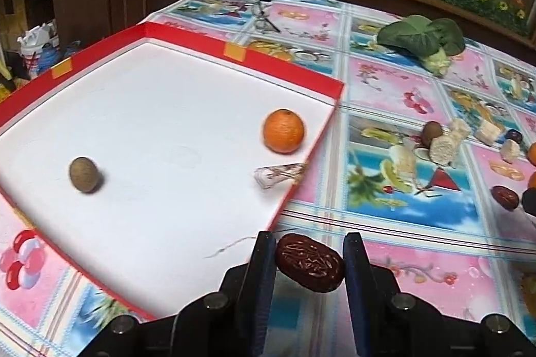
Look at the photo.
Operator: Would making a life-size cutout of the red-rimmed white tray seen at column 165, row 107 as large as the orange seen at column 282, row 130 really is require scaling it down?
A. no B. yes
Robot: B.
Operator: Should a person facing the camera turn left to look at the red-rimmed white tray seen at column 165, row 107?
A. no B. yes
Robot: A.
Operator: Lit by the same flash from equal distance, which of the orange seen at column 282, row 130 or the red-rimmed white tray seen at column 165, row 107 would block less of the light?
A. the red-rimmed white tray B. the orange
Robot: B.
